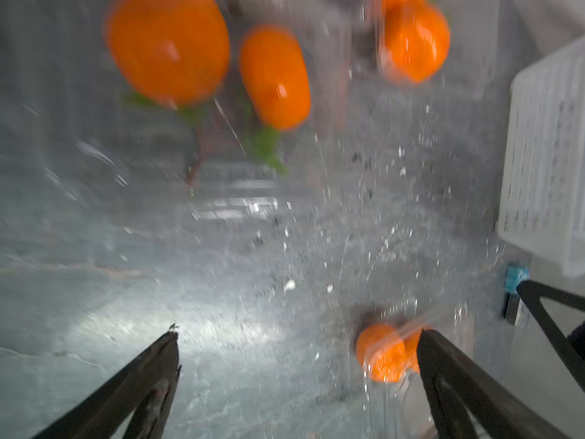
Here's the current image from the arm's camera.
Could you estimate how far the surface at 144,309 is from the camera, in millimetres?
It's 194 mm away.
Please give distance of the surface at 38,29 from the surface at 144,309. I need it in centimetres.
The distance is about 18.1 cm.
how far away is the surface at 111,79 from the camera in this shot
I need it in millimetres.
Depth: 167 mm.
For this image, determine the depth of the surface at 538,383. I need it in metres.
0.551 m from the camera.
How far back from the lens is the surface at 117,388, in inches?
Around 2.7 in.
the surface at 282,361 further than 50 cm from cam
No
